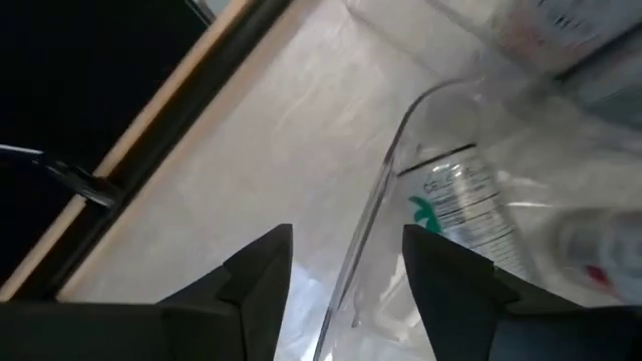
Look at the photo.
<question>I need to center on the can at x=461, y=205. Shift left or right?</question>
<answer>right</answer>
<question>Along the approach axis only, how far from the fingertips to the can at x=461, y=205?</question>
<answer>7.5 cm</answer>
